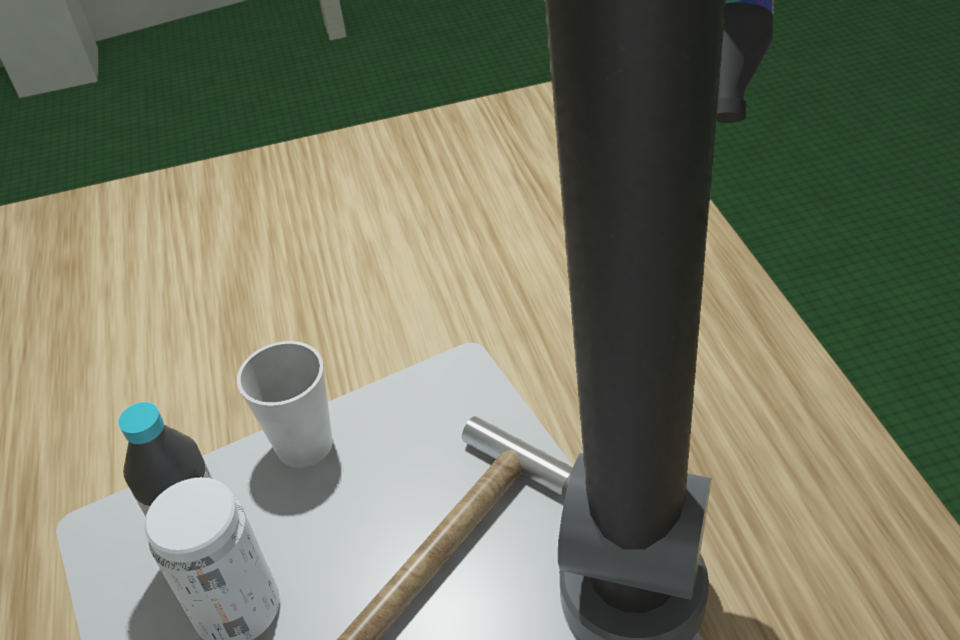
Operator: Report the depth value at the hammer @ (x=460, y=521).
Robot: around 82.2 cm
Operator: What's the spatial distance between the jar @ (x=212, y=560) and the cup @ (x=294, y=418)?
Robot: around 17.3 cm
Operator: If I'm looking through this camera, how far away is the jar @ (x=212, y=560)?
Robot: around 70.2 cm
